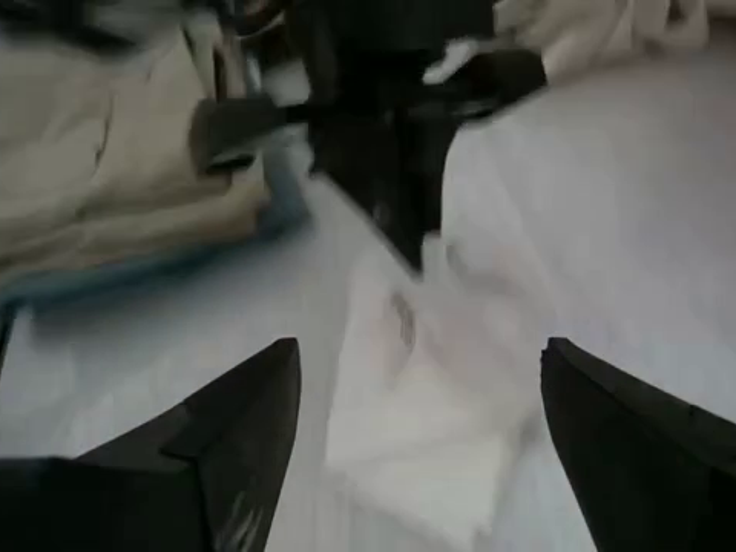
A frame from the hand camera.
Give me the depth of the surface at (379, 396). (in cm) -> I'd estimate 33.3 cm.
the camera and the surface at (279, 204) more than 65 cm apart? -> no
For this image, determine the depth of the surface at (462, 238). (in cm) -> Close to 37.8 cm.
